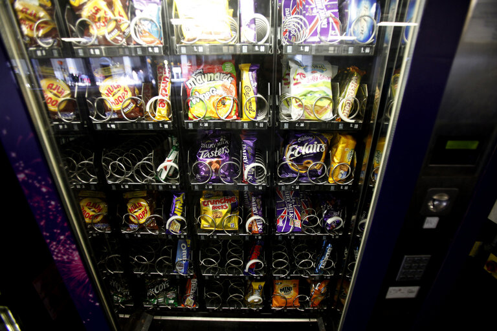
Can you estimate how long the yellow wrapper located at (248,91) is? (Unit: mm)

167

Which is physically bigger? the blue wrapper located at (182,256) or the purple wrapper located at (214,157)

purple wrapper

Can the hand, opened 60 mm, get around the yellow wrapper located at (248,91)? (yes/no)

yes

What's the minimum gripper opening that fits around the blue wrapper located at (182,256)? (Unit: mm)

50

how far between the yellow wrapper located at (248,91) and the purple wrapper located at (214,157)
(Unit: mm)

232

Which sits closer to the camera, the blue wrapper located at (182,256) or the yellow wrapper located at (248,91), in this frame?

yellow wrapper

